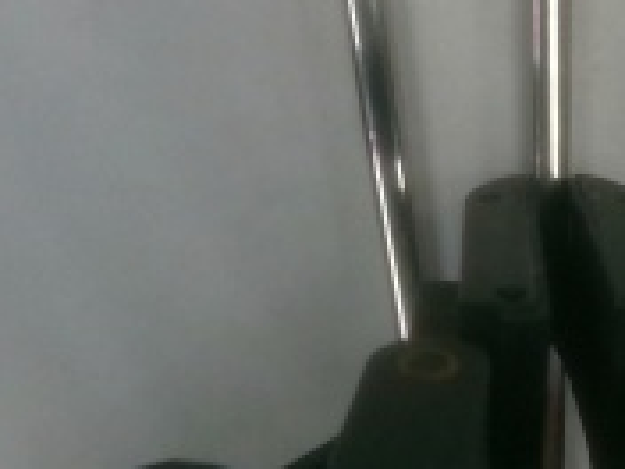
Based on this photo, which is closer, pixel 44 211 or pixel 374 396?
pixel 374 396

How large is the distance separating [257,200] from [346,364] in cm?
2.7

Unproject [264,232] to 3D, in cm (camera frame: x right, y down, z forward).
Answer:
(-0.6, 0.0, 11.5)

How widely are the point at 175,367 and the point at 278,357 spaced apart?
0.051ft

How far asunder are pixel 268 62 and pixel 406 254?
1.31 inches

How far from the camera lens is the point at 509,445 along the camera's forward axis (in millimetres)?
73

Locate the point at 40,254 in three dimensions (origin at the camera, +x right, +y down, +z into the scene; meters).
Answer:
(-0.038, 0.003, 0.124)

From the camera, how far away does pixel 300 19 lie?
108 mm

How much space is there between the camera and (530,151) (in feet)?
0.341

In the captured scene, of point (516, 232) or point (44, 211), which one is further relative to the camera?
point (44, 211)

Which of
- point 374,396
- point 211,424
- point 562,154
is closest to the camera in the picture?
point 374,396

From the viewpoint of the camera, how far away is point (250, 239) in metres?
0.116

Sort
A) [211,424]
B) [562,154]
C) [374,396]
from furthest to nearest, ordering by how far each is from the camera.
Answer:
[211,424] > [562,154] > [374,396]

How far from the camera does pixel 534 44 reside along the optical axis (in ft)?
0.332

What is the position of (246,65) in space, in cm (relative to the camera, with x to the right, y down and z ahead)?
(-0.9, -2.4, 11.1)

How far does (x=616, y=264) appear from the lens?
0.234ft

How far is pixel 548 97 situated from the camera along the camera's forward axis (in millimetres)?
102

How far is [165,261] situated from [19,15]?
0.130 ft

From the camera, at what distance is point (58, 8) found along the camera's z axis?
116 mm

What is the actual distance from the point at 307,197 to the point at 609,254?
5.0 cm

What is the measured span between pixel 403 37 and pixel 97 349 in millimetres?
65

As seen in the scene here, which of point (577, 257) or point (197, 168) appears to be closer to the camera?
point (577, 257)

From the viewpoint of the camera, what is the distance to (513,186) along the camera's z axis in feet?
0.335
